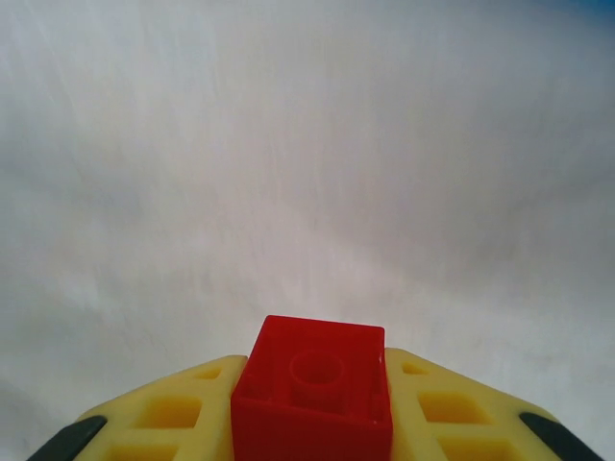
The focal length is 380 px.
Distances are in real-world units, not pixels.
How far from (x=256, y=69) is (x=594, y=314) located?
0.211m

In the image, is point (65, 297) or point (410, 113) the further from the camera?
point (65, 297)

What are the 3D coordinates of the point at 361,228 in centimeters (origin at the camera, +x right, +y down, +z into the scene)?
(3.1, -0.2, 19.7)

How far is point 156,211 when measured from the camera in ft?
0.743

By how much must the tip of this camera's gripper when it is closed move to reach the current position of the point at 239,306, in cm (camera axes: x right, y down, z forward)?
(-3.7, 0.7, 11.9)

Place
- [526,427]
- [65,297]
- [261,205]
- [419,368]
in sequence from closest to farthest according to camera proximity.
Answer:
[526,427]
[419,368]
[261,205]
[65,297]

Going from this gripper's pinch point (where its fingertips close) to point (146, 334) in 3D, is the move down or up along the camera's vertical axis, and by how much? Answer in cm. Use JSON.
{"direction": "down", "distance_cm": 2.6}

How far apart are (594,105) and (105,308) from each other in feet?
0.936

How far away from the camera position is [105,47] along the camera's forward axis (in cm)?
24.1

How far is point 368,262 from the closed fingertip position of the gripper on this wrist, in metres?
0.109

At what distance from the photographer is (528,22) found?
0.182 metres

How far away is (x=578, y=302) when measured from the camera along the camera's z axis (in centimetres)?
17.2

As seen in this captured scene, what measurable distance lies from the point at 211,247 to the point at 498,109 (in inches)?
6.56

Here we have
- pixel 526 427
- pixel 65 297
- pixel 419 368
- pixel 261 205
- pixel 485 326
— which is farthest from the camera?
pixel 65 297

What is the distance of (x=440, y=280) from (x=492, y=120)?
8.3 centimetres

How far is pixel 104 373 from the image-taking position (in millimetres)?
231

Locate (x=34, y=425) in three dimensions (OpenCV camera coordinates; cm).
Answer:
(-17.4, 12.5, 24.2)

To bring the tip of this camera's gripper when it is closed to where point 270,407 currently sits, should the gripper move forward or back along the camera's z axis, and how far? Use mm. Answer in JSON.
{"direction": "back", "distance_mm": 25}

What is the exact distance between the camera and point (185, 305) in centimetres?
21.9

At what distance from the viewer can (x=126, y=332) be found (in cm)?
22.8

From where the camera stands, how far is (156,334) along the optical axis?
223mm

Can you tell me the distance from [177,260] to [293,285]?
7.2 centimetres

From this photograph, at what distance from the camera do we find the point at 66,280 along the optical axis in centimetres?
24.0

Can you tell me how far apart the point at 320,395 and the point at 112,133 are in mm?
226

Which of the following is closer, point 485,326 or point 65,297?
point 485,326

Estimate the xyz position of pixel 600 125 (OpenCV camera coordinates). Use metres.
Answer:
(0.137, -0.049, 0.173)
